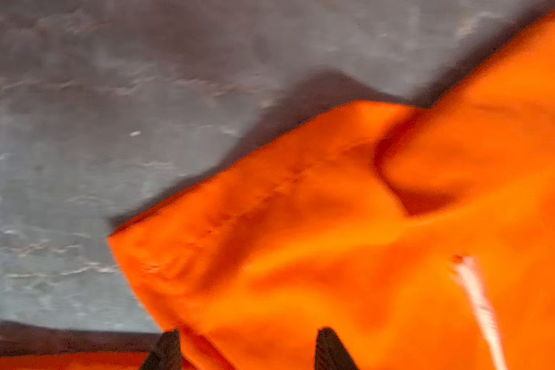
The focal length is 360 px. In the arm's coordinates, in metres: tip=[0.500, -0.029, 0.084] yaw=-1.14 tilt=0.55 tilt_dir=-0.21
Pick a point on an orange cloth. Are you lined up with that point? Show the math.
Orange cloth: at (323, 235)
Spot straight below the gripper: (194, 270)
Gap right in the image ≈ 0.051 m
Gap up in the image ≈ 0.014 m
Image right, in the arm's axes = (cos(yaw), sin(yaw)) = (cos(-1.14), sin(-1.14)) = (0.418, -0.909)
Image up, in the arm's axes = (-sin(yaw), cos(yaw)) = (0.909, 0.418)
Move = gap right × image right + gap up × image up = 0.051 × (0.418, -0.909) + 0.014 × (0.909, 0.418) = (0.034, -0.041) m
New position = tip + move = (0.500, -0.029) + (0.034, -0.041) = (0.534, -0.070) m
Distance to move = √(0.034² + (-0.041)²) = 0.053 m
Lined up (within 0.02 m)? 0.053 ≥ 0.02, so no
